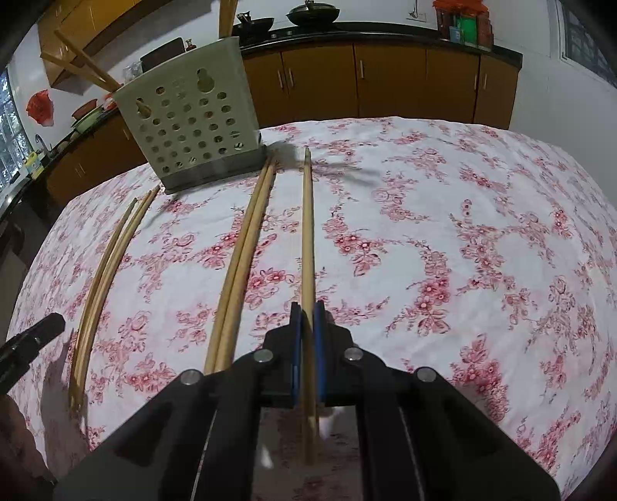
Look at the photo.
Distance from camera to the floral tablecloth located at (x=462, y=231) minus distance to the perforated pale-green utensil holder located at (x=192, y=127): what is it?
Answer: -1.4 in
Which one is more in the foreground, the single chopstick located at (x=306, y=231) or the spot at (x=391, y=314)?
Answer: the spot at (x=391, y=314)
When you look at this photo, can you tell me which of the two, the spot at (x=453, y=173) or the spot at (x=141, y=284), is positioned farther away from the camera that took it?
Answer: the spot at (x=453, y=173)
